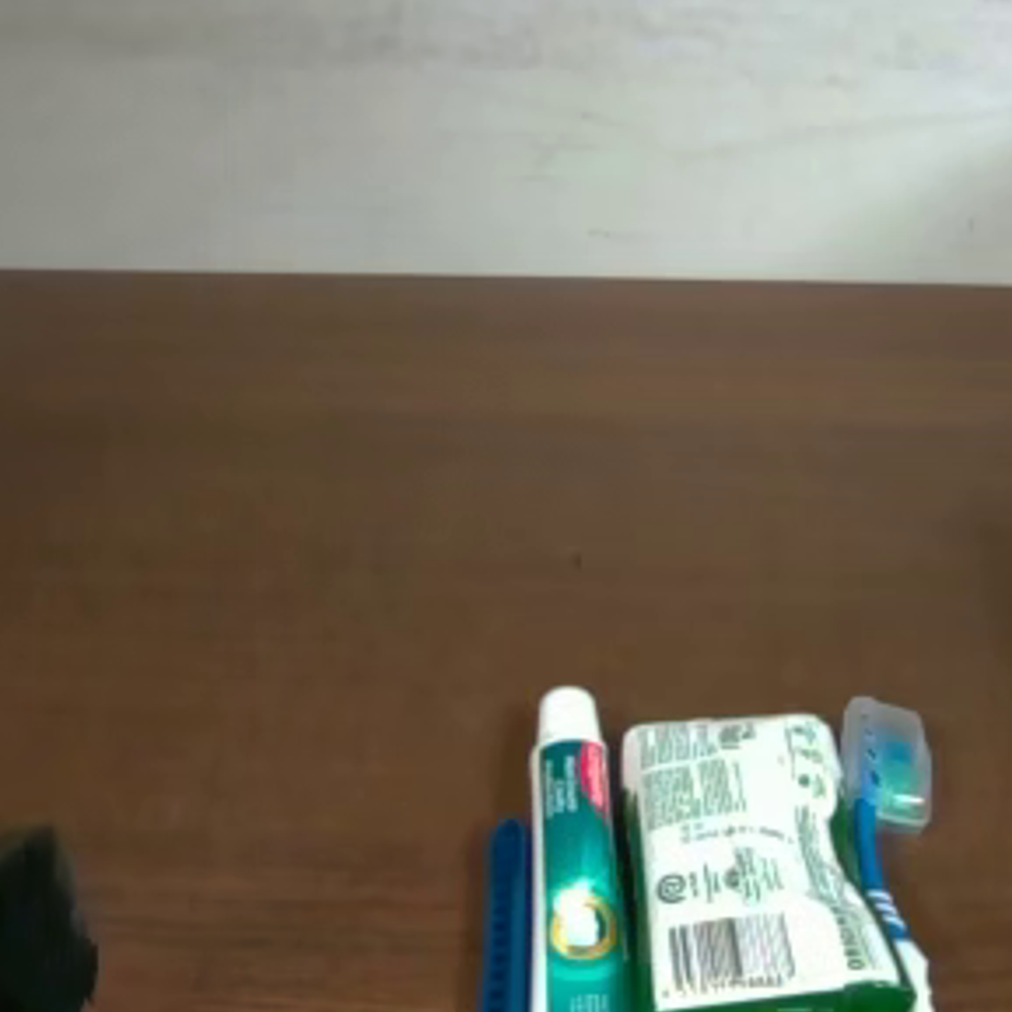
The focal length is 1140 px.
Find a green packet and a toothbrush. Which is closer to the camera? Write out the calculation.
Green packet: pixel (772, 985), depth ≈ 23.4 cm
Toothbrush: pixel (884, 733), depth ≈ 32.0 cm
Comparison: 23.4 < 32.0
Closer to the camera: green packet
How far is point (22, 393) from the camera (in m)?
0.51
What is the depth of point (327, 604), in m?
0.39
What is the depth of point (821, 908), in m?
0.25
